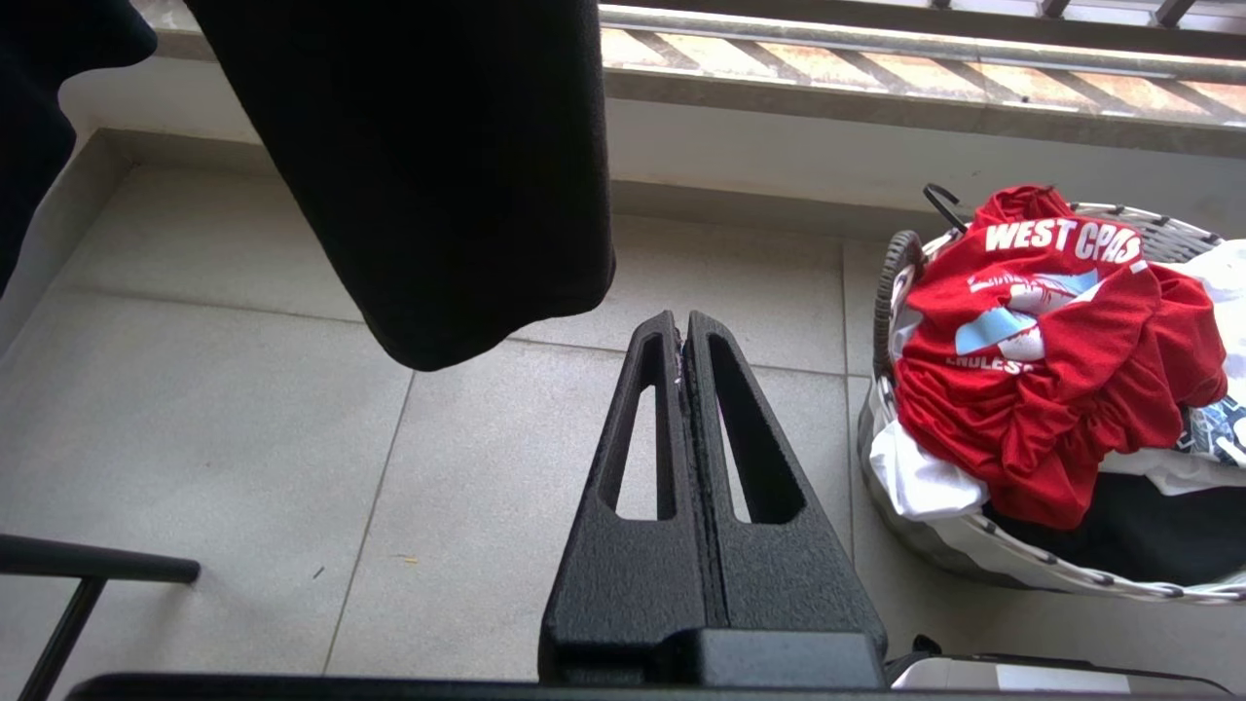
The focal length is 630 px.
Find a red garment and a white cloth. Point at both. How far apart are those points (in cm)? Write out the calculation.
Red garment: pixel (1062, 349), depth ≈ 42.6 cm
White cloth: pixel (932, 488), depth ≈ 45.6 cm
Offset across the image ≈ 12.7 cm
Depth offset = 45.6 − 42.6 = 3.0 cm
Distance = √(offset across the image² + depth offset²) = √(12.7² + 3.0²) = 13.0 cm
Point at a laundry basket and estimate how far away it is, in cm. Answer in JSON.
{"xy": [967, 543], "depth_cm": 50.5}
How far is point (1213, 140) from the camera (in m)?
0.711
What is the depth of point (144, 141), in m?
0.978
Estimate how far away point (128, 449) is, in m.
0.830
